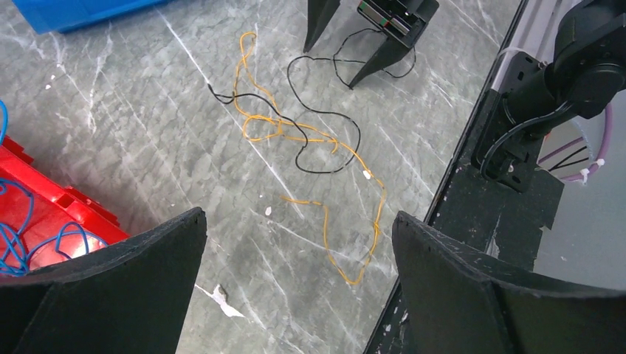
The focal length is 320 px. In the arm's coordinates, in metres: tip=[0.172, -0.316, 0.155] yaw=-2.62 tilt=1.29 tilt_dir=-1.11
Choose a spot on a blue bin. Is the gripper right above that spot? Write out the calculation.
Blue bin: pixel (53, 15)
Going straight down, the gripper lands at: (270, 260)
Error right in the image ~ -0.201 m
Error up in the image ~ 0.188 m
Image right, in the arm's axes = (cos(yaw), sin(yaw)) = (cos(-2.62), sin(-2.62)) = (-0.867, -0.498)
Image up, in the arm's axes = (-sin(yaw), cos(yaw)) = (0.498, -0.867)
Move = error right * image right + error up * image up = -0.201 * (-0.867, -0.498) + 0.188 * (0.498, -0.867) = (0.268, -0.063) m
Goal = tip + move = (0.172, -0.316) + (0.268, -0.063) = (0.440, -0.379) m
Length of the move = sqrt(0.268**2 + (-0.063)**2) = 0.275 m
Lined up (within 0.02 m)? 0.275 >= 0.02, so no
